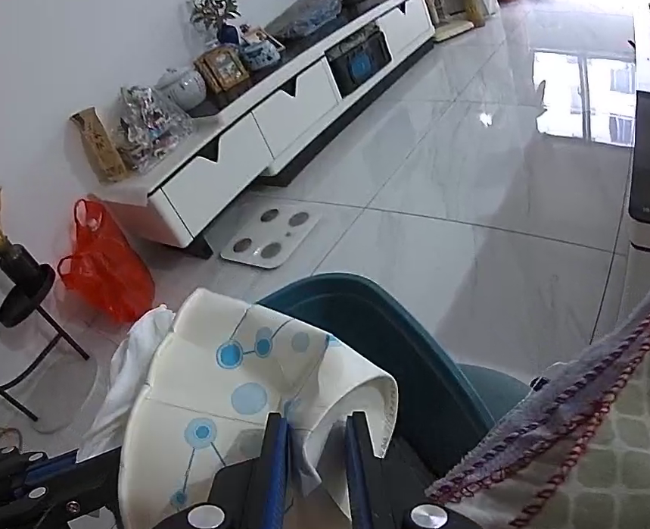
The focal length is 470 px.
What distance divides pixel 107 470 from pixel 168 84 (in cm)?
167.0

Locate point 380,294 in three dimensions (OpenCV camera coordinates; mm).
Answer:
(30, 16, 251)

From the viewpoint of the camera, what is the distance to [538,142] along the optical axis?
1458 mm

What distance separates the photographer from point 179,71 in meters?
1.58

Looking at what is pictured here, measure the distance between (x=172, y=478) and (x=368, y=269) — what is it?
116.3 centimetres

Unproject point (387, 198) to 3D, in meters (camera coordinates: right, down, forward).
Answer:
(0.199, -0.212, 1.483)

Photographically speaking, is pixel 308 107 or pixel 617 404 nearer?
pixel 617 404

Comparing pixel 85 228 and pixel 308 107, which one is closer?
pixel 85 228

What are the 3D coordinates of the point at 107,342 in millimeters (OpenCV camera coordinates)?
(-729, 252, 1426)

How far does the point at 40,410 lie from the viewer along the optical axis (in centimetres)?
129.5

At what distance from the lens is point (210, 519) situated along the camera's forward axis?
70mm

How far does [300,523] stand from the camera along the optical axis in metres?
0.10

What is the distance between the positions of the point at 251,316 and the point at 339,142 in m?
1.82

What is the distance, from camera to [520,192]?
1298 millimetres

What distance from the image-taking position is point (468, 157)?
152.0cm

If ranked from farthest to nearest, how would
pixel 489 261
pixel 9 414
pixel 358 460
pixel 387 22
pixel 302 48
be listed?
pixel 387 22 → pixel 302 48 → pixel 9 414 → pixel 489 261 → pixel 358 460

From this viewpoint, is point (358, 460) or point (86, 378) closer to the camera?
point (358, 460)

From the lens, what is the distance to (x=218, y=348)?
0.451 feet

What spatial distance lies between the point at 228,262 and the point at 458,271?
29.34 inches

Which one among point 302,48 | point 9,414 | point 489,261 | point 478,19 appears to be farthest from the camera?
point 478,19

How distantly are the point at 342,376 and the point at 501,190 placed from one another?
1.36 m

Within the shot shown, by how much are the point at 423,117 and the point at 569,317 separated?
45.42 inches

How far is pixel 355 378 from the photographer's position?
0.11 meters
